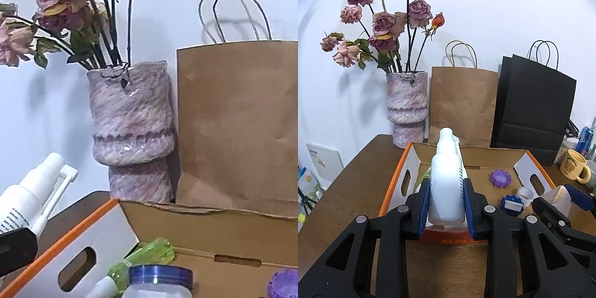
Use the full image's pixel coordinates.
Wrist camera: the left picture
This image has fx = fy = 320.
depth from camera for the spot at x=89, y=246
[A] 507mm
[B] 343mm
[C] 232mm
[D] 750mm
B
Nearer to camera: the spot at x=223, y=110, or the purple lid at x=294, y=282?
[A] the spot at x=223, y=110
[B] the purple lid at x=294, y=282
B
Compare the depth of the spot at x=56, y=105 and the blue-capped white jar at x=155, y=295; which is closer to the camera?
[A] the blue-capped white jar at x=155, y=295
[B] the spot at x=56, y=105
A
Camera-to-spot at x=56, y=65 range?
[A] 325mm
[B] 677mm
[C] 1411mm
B
Distance of the spot at x=180, y=283 from the lens?
[A] 168mm
[B] 107mm
[C] 264mm
C
I'd like the distance from the camera to the spot at x=45, y=276.
[A] 282mm
[B] 128mm
A
